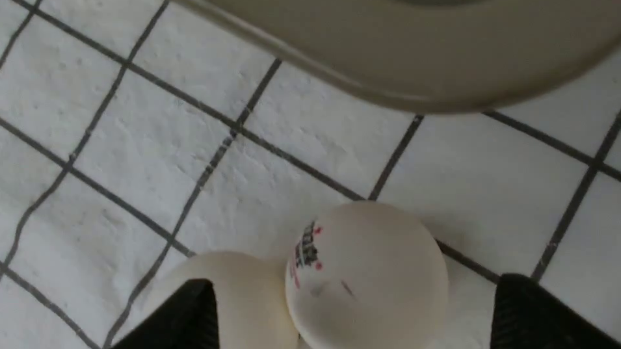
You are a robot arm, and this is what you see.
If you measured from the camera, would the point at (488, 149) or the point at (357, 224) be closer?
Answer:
point at (357, 224)
